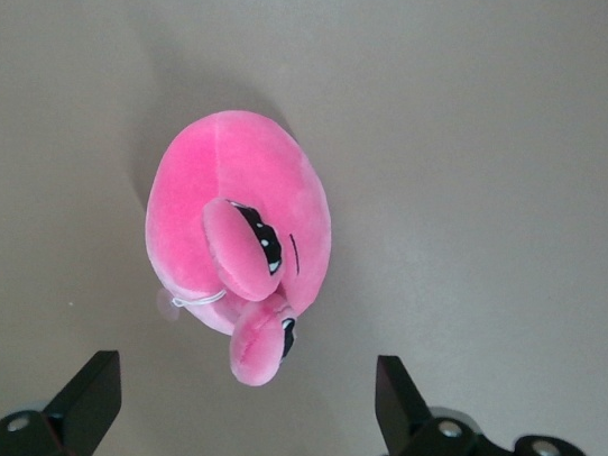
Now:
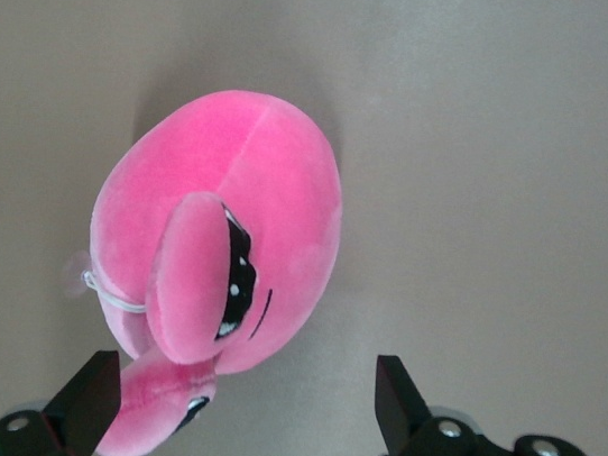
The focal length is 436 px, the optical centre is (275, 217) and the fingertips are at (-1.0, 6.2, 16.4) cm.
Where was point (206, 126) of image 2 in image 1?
[186, 161]
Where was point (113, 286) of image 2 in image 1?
[196, 293]
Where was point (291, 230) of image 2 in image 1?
[279, 191]
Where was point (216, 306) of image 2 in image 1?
[258, 254]
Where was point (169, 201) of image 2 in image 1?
[195, 220]
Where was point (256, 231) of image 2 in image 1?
[258, 204]
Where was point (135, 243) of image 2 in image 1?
[191, 258]
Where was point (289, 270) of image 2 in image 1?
[294, 215]
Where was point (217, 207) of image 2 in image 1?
[224, 203]
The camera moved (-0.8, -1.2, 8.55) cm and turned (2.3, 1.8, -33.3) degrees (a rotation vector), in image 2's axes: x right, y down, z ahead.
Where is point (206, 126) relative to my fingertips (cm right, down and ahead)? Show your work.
Match in image 1: (186, 161)
Lens distortion: small
With the camera's turn undone = (186, 161) rotated by (-2.3, -1.8, 33.3) degrees = (214, 134)
Parallax in x = 214 - 206 = 8 px, too small to triangulate
Depth by eye ≈ 23.1 cm
Right of the camera = (x - centre x) × depth / focal length = (206 - 275) × 23.1 / 436 = -3.7 cm
Down from the camera = (y - centre y) × depth / focal length = (126 - 217) × 23.1 / 436 = -4.8 cm
From the fingertips = (right, down, depth) - fingertips = (-3.7, -4.8, 23.1) - (-1.0, 6.2, 16.4) = (-2.7, -11.0, 6.7) cm
Between the fingers? no
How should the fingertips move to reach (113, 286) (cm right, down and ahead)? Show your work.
Match in image 1: (196, 293)
Lens distortion: small
With the camera's turn undone = (196, 293) rotated by (-2.3, -1.8, 33.3) degrees = (148, 250)
Parallax in y = 250 - 286 = -36 px
Pixels from centre = 250 - 217 = 33 px
Depth = (focal length × move down - pixels from centre × move ahead) / parallax = (436 × (-1.2) - 33 × 8.55) / (-36) = (-523.2 - 282.15) / (-36) = -805.35 / (-36) = 22.4 cm
Right of the camera = (x - centre x) × depth / focal length = (113 - 275) × 22.4 / 436 = -8.3 cm
Down from the camera = (y - centre y) × depth / focal length = (286 - 217) × 22.4 / 436 = 3.5 cm
From the fingertips = (right, down, depth) - fingertips = (-8.3, 3.5, 22.4) - (-1.0, 6.2, 16.4) = (-7.3, -2.7, 6.0) cm
Between the fingers? no
